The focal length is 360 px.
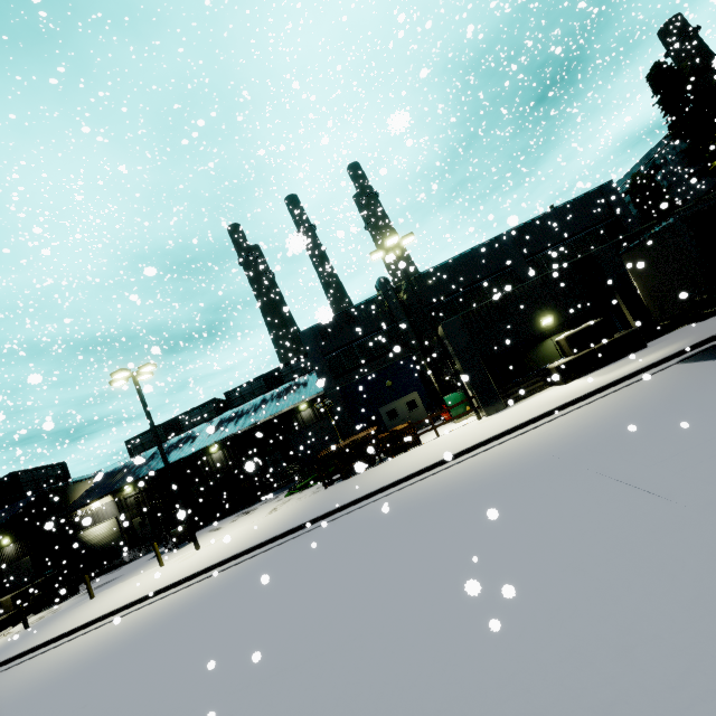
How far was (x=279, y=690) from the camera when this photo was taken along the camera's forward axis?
5000 mm

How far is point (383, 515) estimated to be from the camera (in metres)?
10.6

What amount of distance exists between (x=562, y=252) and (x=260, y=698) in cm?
2883

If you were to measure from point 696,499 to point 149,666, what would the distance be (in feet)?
35.2

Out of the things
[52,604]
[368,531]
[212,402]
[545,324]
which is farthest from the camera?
[212,402]

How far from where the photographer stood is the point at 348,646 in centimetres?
526

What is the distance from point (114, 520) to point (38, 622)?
16.4 metres

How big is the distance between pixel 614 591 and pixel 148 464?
1353 inches

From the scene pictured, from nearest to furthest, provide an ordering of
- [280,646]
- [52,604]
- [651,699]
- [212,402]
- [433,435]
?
[651,699] → [280,646] → [433,435] → [52,604] → [212,402]

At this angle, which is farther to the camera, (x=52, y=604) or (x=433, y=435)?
(x=52, y=604)

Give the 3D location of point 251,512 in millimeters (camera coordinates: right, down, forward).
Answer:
(-7032, 10198, 23562)

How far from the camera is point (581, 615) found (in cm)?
389

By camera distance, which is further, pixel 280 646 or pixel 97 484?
pixel 97 484

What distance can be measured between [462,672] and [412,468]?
986 cm

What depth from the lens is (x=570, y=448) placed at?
8.95 metres

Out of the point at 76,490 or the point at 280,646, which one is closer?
the point at 280,646

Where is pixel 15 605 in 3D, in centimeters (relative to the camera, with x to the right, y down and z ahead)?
(-2201, 1591, 2298)

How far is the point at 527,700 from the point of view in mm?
3264

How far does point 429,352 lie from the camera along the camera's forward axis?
25656mm

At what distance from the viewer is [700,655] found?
2971mm

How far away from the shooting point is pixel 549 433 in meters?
10.9

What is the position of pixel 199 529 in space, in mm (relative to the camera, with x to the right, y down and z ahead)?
(-12167, 13199, 27516)

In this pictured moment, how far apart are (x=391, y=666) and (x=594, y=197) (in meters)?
30.9
